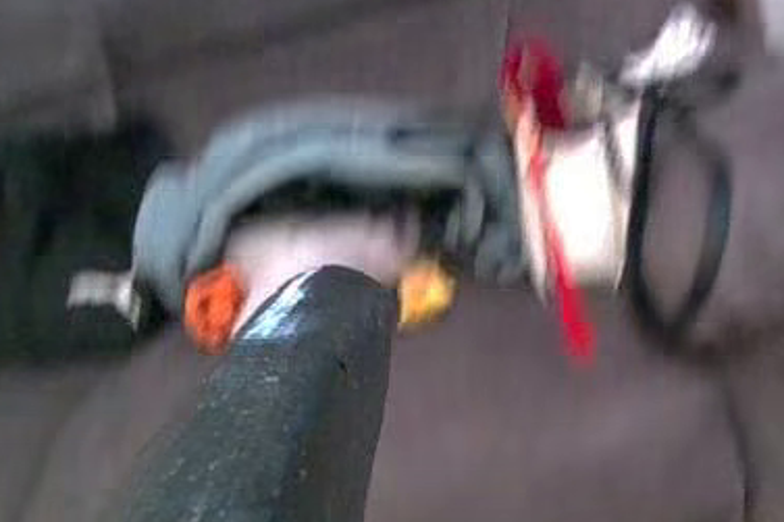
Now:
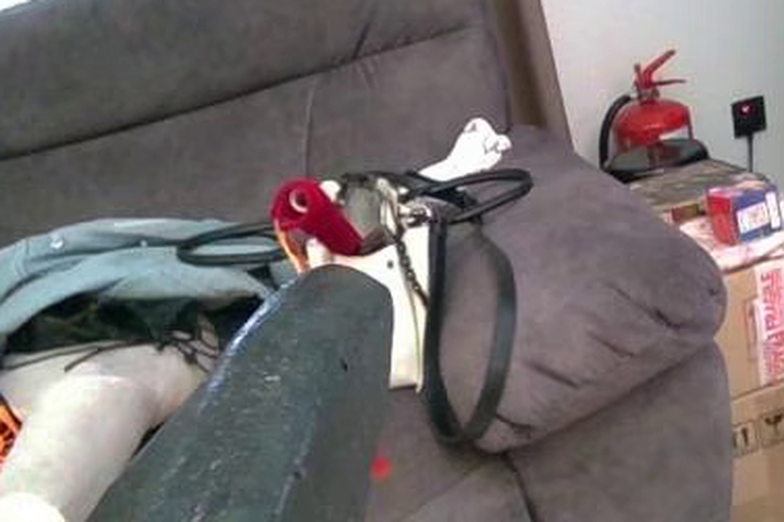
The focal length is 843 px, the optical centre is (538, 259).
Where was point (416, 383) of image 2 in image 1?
[615, 277]
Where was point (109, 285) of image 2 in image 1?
[325, 170]
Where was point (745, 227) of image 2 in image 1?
out of view
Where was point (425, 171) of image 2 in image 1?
[624, 68]
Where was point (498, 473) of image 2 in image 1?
[700, 368]
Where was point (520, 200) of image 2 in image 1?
[735, 92]
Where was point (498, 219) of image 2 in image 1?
[712, 109]
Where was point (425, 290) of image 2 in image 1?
[630, 178]
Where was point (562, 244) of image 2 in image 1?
[779, 138]
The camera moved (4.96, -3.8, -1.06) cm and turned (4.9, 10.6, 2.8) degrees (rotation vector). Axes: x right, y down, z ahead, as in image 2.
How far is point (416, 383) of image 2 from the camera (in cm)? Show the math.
Same point in image 1: (615, 277)
Lens distortion: small
Without the rotation = (615, 277) rotated by (-4.9, -10.6, -2.8) degrees = (461, 350)
Parallax in x = 461 − 416 = 45 px
Pixels from centre = 461 − 538 = -77 px
Depth = (focal length × move right − pixels from centre × move ahead) / parallax = (843 × 4.96 − (-77) × (-1.06)) / 45 = (4181.28 − 81.62) / 45 = 4099.66 / 45 = 91.1 cm
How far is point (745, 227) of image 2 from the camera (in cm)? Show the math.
Same point in image 1: out of view, so can't triangulate
Depth by eye ≈ 106.8 cm
